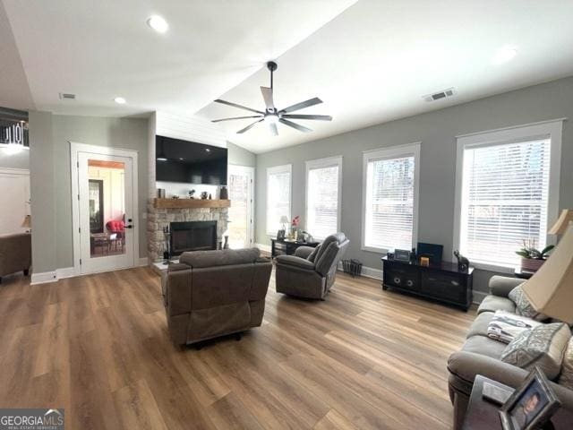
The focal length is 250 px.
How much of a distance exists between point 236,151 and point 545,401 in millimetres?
7141

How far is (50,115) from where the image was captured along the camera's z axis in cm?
436

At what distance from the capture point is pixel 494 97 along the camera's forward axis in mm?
3496

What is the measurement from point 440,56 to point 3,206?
30.9ft

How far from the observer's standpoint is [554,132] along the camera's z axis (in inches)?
121

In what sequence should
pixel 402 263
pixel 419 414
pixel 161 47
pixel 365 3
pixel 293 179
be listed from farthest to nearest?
pixel 293 179
pixel 402 263
pixel 161 47
pixel 365 3
pixel 419 414

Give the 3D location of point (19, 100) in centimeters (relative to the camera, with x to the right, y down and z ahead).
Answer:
(-417, -178, 391)

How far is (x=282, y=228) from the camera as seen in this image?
20.6 ft

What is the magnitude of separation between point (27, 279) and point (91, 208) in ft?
5.19

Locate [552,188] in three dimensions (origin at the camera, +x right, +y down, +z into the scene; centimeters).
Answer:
(328, -33, 308)

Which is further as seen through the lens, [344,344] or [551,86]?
[551,86]

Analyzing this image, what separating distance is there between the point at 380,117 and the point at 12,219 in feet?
29.4

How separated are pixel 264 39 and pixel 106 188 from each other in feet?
14.4

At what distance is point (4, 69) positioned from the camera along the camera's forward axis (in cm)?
309

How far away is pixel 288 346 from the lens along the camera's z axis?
2547 millimetres

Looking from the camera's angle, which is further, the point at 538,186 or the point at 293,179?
the point at 293,179

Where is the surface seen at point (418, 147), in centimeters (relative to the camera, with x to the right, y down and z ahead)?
(223, -114, 423)

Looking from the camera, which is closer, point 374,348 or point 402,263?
point 374,348

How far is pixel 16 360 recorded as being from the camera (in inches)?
88.3

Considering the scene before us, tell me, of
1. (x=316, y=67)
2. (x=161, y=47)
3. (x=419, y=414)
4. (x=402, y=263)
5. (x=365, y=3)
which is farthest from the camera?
(x=402, y=263)

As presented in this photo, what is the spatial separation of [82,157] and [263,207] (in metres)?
4.22

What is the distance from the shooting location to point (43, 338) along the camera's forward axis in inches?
103

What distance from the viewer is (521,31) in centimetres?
245
